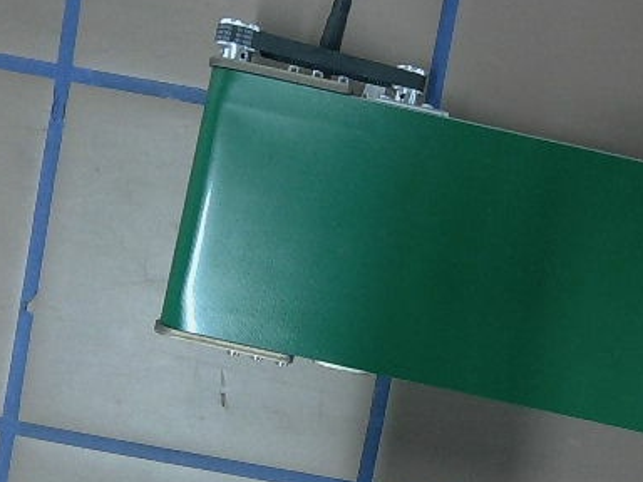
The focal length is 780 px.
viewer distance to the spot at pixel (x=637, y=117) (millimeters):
493
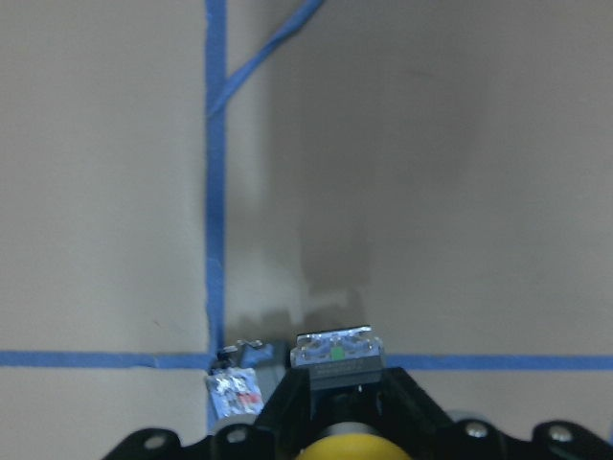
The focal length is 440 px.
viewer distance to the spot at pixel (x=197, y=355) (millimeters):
259
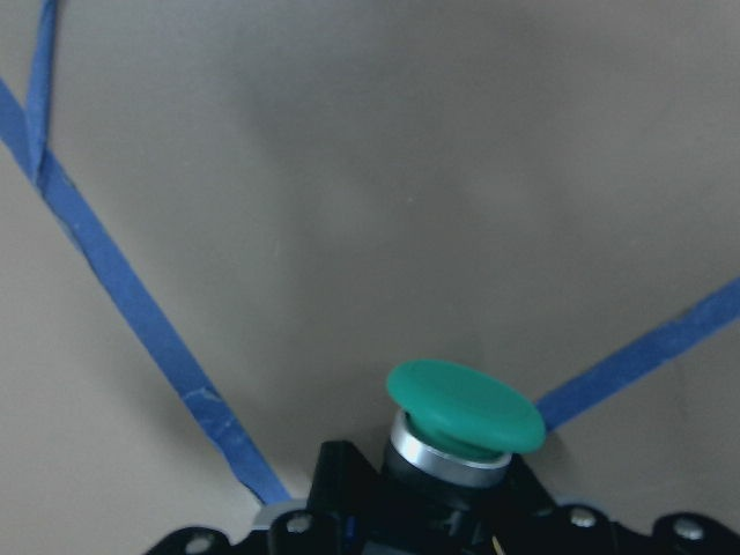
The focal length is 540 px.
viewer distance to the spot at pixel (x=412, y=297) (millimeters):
147
